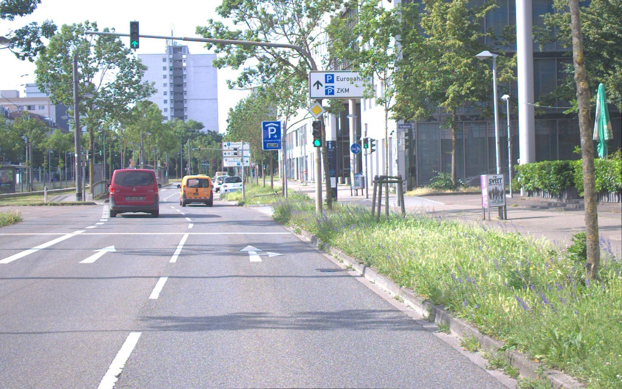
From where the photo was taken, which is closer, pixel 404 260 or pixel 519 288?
pixel 519 288

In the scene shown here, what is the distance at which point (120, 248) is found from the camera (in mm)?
24087

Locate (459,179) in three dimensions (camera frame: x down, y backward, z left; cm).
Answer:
(-59, -5895, -798)

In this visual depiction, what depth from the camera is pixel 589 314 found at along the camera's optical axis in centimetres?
959

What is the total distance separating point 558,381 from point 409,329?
144 inches

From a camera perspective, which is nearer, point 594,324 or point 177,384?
point 177,384

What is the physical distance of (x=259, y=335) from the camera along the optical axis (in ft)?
35.9

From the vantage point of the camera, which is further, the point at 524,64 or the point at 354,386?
the point at 524,64

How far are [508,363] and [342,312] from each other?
441 cm

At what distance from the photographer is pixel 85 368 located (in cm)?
894

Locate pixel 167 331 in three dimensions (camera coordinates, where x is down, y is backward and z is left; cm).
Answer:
(140, -1118, 142)

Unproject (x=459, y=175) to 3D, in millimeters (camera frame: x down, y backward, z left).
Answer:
(-797, -59354, -8052)

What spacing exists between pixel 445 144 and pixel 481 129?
221 centimetres

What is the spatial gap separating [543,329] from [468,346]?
1.70 metres

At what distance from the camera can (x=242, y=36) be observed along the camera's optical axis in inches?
1494

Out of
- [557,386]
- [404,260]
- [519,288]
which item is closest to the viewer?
[557,386]

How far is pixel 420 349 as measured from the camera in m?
10.0

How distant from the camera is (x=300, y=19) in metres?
37.9

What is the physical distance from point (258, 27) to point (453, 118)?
24.7 meters

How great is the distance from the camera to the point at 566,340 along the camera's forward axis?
27.6ft

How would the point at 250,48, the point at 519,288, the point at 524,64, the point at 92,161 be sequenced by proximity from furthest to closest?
the point at 92,161
the point at 524,64
the point at 250,48
the point at 519,288

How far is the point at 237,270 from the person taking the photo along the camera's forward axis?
1852 cm

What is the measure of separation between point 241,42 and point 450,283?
71.9 feet
